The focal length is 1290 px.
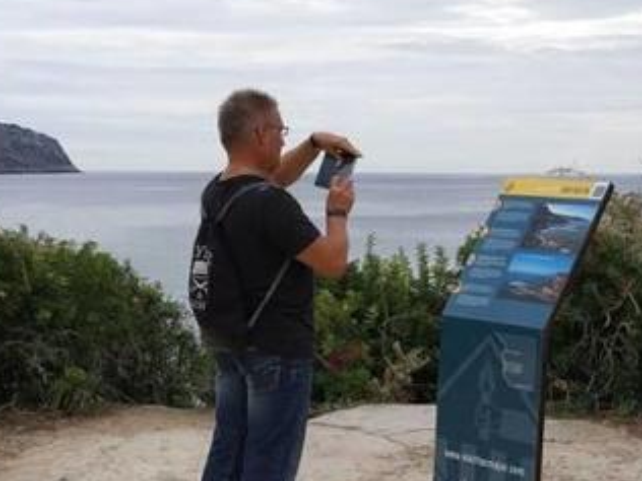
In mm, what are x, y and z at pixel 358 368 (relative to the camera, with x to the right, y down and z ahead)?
(249, 870, 8782)

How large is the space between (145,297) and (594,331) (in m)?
2.95

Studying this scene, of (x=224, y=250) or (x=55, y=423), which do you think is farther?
(x=55, y=423)

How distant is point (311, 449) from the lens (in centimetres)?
703

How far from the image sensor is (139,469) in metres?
6.66

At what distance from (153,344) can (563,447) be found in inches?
120

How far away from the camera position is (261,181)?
173 inches

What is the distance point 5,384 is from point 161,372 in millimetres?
1188

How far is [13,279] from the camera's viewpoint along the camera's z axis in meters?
8.05

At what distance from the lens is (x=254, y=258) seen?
4.39m

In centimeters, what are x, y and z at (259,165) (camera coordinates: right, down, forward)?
(-22, -26, 452)

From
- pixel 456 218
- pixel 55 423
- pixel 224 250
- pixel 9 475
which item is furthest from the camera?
pixel 456 218

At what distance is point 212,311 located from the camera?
4.42 meters

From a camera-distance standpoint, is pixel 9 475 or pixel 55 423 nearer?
pixel 9 475

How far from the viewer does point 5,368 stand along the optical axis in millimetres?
8131

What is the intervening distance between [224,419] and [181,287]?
14.8 feet

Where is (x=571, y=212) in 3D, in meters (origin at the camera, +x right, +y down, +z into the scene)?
(1.01, -0.11, 5.31)

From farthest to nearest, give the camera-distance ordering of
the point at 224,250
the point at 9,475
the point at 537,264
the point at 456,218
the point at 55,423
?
the point at 456,218 > the point at 55,423 > the point at 9,475 > the point at 537,264 > the point at 224,250

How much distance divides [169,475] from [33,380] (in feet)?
6.02

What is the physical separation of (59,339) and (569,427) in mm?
3190

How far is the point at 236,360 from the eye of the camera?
4.52m

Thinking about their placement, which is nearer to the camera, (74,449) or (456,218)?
(74,449)

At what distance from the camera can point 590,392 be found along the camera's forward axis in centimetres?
802
